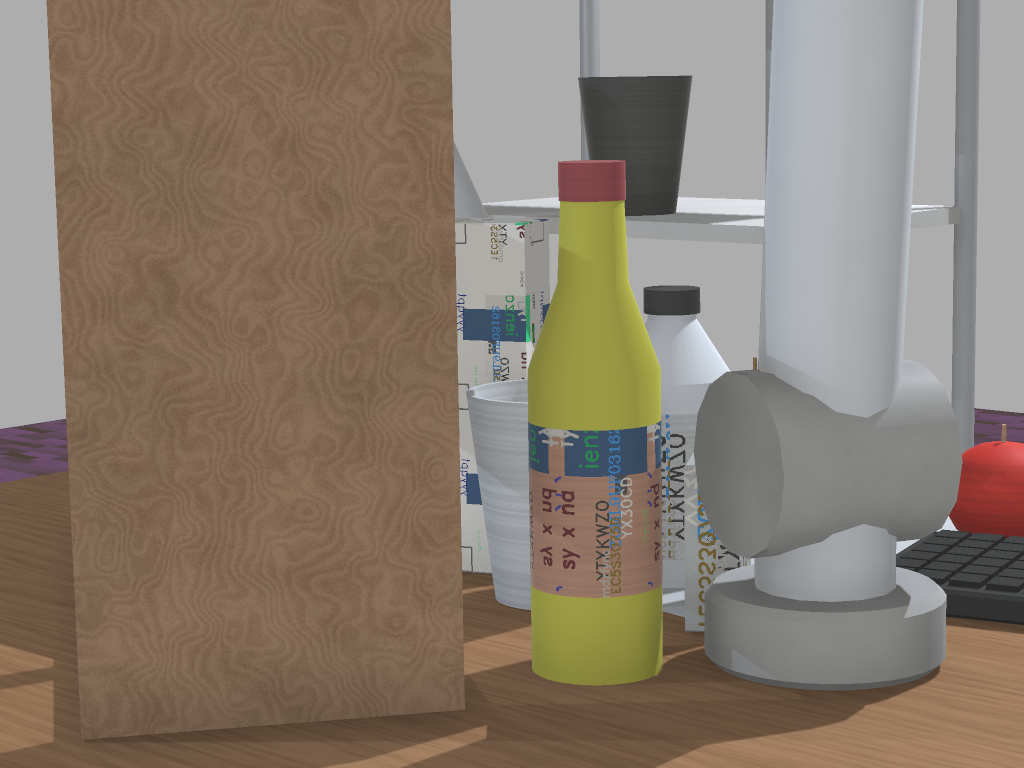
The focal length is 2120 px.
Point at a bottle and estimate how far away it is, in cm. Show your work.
Pixel: (595, 452)
Edges: (591, 160), (597, 684)
Span in pixels = √((597 - 591)² + (684 - 160)²) = 524 px
Real span ≈ 23.2 cm
Depth = focal length × real span / span in pixels = 2120 × 23.2 / 524 = 93.9 cm
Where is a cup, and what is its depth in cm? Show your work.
Pixel: (639, 134)
Edges: (635, 76), (635, 215)
Span in pixels = 215 - 76 = 139 px
Real span ≈ 8.4 cm
Depth = focal length × real span / span in pixels = 2120 × 8.4 / 139 = 128.1 cm
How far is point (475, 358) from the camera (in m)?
1.140
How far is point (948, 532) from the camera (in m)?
1.161
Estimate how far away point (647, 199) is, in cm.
129.0
